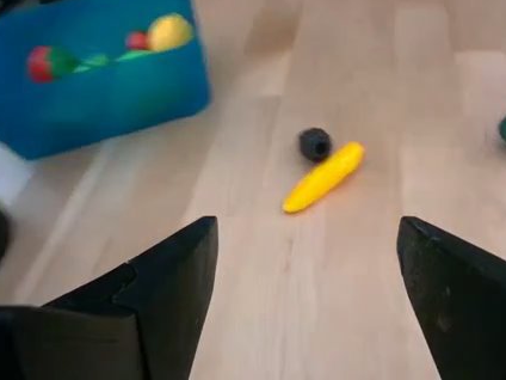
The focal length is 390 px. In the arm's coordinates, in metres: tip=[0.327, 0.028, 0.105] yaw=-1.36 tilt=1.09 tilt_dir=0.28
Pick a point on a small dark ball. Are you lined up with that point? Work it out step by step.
Small dark ball: pixel (315, 142)
Spot straight below the gripper: (326, 357)
Error right in the picture ~ 0.005 m (measured parallel to the ground, though from here the point appears left of the landing spot)
Error up in the picture ~ 0.125 m
Picture right, in the arm's axes = (cos(yaw), sin(yaw)) = (cos(-1.36), sin(-1.36)) = (0.209, -0.978)
Picture up, in the arm's axes = (-sin(yaw), cos(yaw)) = (0.978, 0.209)
Move = error right * picture right + error up * picture up = 0.005 * (0.209, -0.978) + 0.125 * (0.978, 0.209) = (0.123, 0.021) m
Target = tip + move = (0.327, 0.028) + (0.123, 0.021) = (0.450, 0.049) m
Length of the move = sqrt(0.123**2 + 0.021**2) = 0.125 m
Lined up (within 0.02 m)? 0.125 >= 0.02, so no
